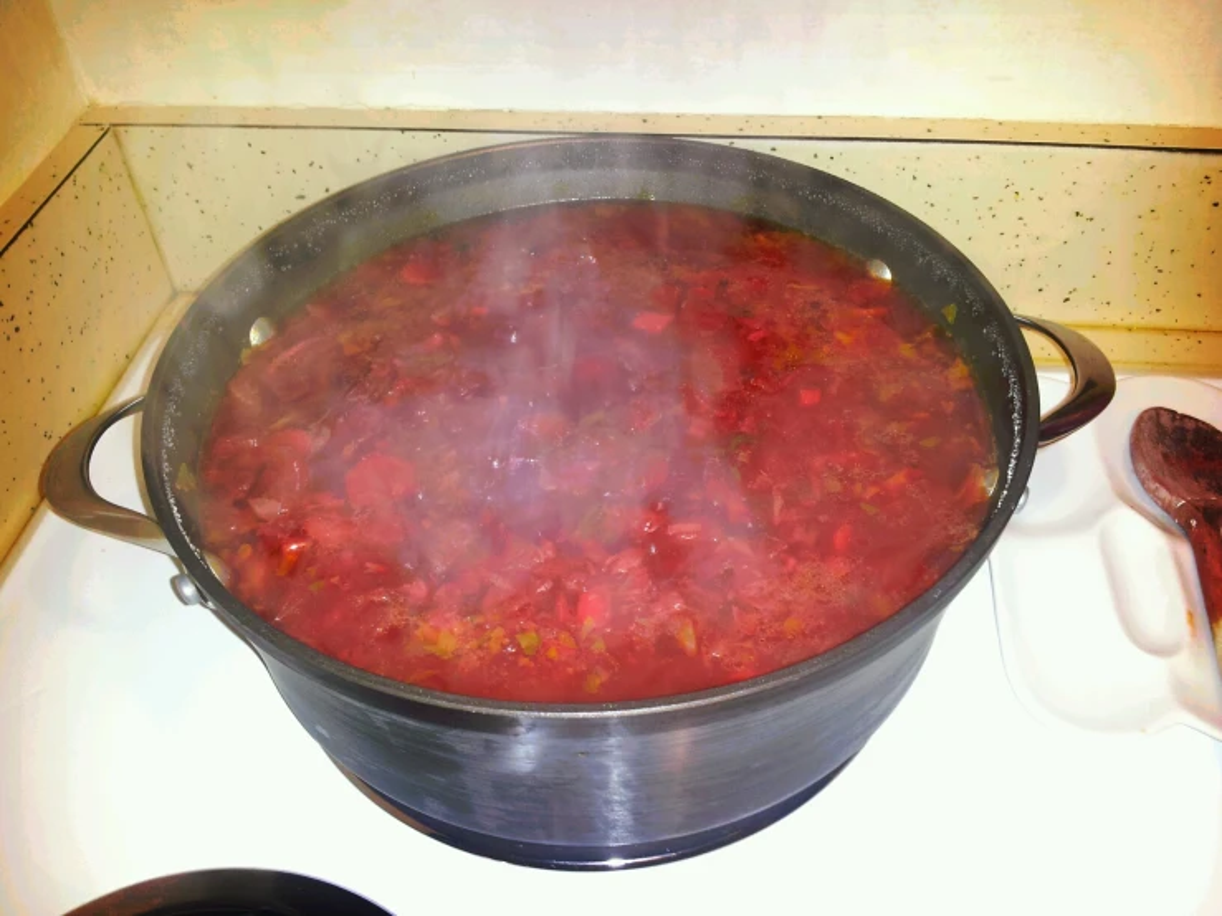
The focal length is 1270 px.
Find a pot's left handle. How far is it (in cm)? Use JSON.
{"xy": [81, 491], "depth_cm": 44.2}
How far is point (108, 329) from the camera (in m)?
0.63
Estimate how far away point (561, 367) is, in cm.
51.6
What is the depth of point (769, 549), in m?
0.45
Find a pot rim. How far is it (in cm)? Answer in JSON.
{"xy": [663, 703], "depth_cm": 36.2}
